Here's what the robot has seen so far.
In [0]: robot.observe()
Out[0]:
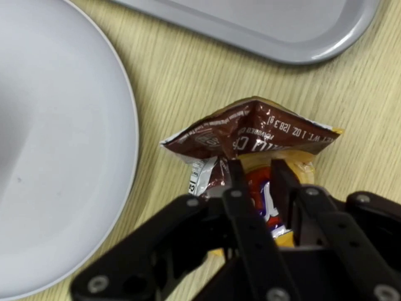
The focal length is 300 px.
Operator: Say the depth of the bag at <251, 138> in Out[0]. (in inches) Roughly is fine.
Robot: 8 in
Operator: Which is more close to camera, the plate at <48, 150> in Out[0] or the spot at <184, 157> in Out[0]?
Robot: The spot at <184, 157> in Out[0]
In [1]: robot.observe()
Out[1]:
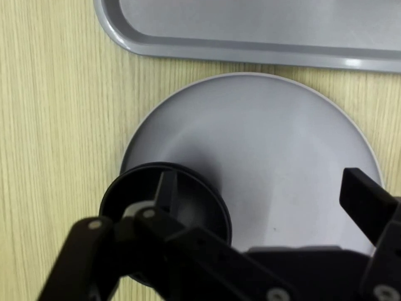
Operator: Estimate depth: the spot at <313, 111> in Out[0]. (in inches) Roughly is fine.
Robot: 9 in
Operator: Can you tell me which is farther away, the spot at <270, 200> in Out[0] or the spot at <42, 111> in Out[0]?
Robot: The spot at <42, 111> in Out[0]
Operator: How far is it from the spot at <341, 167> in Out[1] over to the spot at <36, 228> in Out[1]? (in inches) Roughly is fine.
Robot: 14 in
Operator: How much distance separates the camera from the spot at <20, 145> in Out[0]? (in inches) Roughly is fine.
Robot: 10 in
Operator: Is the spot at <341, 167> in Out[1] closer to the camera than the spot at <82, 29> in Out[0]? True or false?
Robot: False
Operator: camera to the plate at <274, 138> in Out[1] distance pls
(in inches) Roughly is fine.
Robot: 12 in
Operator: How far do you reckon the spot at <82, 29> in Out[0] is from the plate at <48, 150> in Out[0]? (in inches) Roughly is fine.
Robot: 4 in
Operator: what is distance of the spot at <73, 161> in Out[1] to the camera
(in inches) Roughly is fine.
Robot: 14 in
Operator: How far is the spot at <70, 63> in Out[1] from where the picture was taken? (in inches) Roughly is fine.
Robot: 13 in
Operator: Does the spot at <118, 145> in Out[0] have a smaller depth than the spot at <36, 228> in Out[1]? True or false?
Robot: True
